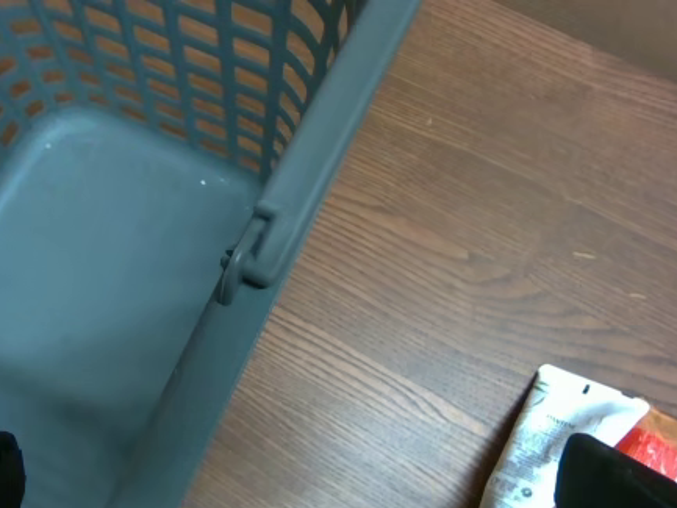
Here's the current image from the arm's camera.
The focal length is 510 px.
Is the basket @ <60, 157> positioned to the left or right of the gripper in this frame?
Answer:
Left
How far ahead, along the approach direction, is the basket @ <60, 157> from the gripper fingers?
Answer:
Approximately 35.5 centimeters
